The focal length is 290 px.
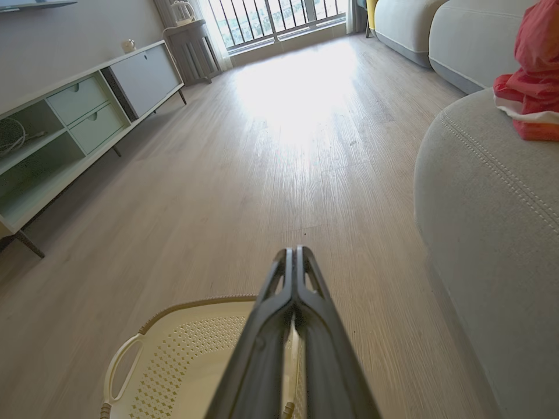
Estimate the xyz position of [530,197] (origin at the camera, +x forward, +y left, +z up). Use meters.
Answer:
(0.255, -0.235, 0.011)

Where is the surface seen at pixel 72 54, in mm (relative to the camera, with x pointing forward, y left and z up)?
(1935, 1380, 1036)

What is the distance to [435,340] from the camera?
1.629ft

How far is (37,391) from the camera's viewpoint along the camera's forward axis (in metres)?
0.67

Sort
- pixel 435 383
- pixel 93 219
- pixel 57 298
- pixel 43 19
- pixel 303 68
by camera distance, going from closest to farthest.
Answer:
pixel 435 383
pixel 57 298
pixel 93 219
pixel 43 19
pixel 303 68

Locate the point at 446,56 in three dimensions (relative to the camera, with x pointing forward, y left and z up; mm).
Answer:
(1199, -722, 664)

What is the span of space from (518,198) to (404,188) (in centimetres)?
59.6

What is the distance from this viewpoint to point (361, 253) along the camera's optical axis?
701mm

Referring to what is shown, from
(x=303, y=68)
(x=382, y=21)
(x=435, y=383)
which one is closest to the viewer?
(x=435, y=383)

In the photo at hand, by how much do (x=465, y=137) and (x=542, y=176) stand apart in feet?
0.41

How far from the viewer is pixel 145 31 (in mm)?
2773

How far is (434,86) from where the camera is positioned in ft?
4.45

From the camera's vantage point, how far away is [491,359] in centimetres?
32.9

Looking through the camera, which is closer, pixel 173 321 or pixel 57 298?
pixel 173 321

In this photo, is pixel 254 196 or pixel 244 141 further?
pixel 244 141

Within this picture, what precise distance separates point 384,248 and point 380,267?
0.209ft

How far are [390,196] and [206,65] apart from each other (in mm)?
3002

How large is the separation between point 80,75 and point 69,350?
133.6cm

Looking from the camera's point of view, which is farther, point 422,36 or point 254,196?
point 422,36

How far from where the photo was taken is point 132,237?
109.2cm

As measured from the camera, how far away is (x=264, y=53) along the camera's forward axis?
3330 mm

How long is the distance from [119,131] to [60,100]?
0.36 m

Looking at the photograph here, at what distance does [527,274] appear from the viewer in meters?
0.25
